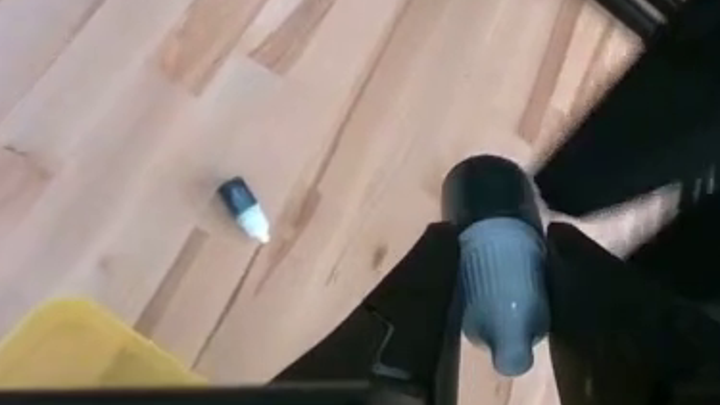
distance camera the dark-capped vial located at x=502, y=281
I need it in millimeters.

Roughly 96 millimeters.

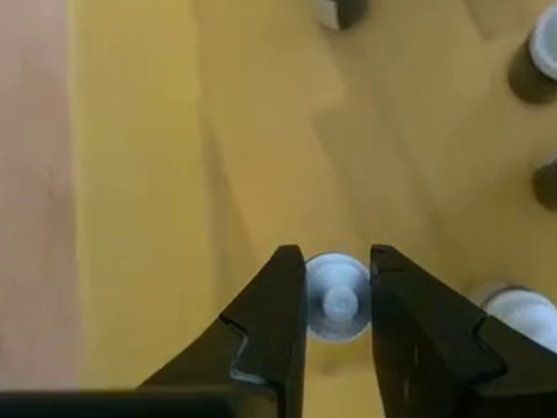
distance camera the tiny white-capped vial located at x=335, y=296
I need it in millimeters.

Roughly 105 millimeters.

